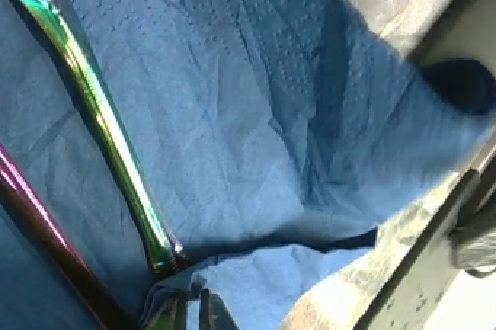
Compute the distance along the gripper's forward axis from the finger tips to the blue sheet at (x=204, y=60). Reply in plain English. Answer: For the fingertips to be even with the blue sheet at (x=204, y=60), the arm must advance 2.8 centimetres.
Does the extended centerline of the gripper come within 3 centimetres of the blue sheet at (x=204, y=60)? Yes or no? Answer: no
